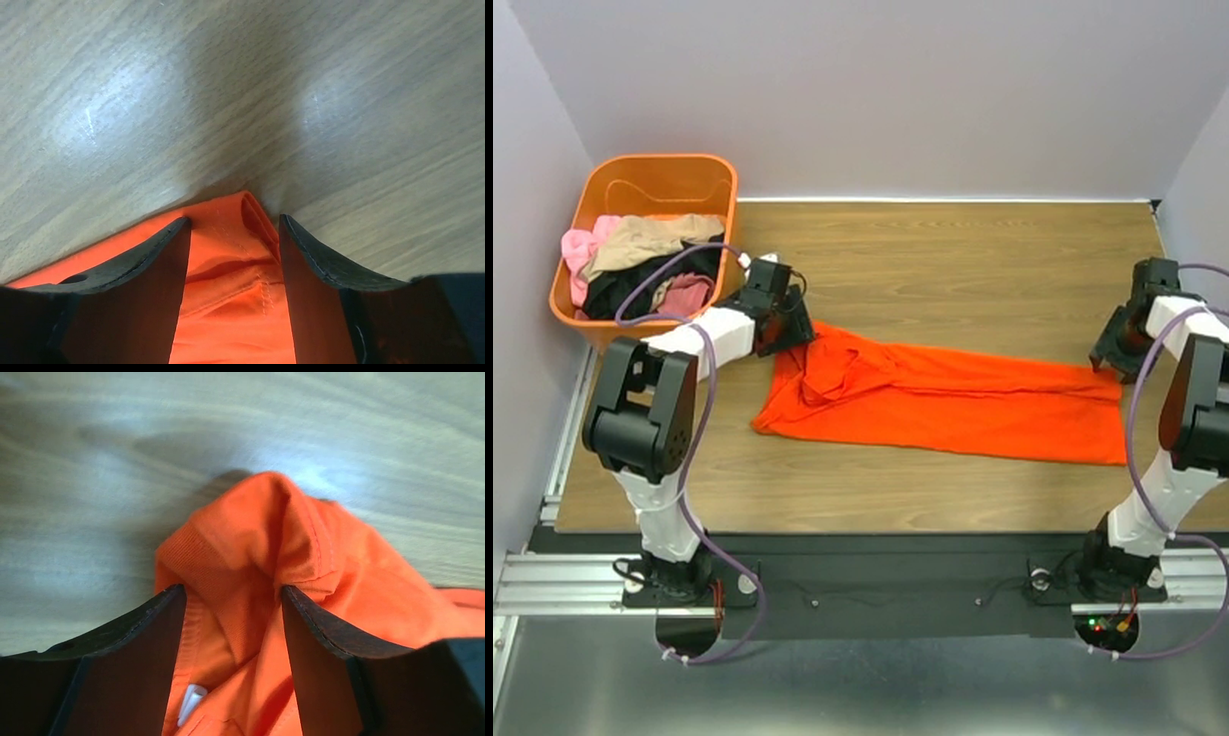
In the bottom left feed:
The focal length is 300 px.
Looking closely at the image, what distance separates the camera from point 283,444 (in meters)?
0.15

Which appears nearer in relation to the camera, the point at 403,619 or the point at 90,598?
the point at 90,598

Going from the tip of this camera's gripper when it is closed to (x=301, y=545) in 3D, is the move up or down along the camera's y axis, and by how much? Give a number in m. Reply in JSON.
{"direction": "up", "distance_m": 0.022}

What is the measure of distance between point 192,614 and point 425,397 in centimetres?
17.8

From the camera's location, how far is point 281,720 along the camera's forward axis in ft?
0.55

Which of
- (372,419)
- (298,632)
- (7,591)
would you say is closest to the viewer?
(298,632)

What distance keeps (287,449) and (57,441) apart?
0.11 meters

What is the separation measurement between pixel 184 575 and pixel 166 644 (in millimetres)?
43

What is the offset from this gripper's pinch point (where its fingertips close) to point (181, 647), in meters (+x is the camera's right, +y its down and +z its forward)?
(-0.030, 0.034, 0.017)

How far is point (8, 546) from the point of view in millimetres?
135

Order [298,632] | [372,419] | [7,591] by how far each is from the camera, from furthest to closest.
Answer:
[372,419] → [7,591] → [298,632]

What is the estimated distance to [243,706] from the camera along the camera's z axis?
176 millimetres

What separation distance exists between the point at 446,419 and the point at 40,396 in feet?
0.68

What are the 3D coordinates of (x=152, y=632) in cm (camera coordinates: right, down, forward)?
(-3.0, 2.4, 9.7)

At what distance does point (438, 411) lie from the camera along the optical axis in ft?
0.55

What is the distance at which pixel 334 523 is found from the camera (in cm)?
16.0

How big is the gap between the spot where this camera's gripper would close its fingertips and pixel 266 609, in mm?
25

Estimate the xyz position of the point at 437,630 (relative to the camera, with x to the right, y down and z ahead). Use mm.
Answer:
(124, 46, 189)

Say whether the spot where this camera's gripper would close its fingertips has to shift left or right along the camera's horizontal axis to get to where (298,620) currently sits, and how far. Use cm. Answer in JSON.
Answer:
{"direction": "right", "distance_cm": 2.5}

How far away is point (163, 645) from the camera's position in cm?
10.9

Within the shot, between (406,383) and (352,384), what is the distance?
0.03 m

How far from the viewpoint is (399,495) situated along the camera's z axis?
0.584 ft

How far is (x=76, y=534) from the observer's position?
140 millimetres

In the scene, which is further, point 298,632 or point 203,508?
point 203,508

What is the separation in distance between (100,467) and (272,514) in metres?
0.08

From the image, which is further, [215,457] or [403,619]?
[403,619]

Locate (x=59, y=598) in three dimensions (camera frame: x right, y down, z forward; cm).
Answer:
(-9.3, 2.0, 14.7)
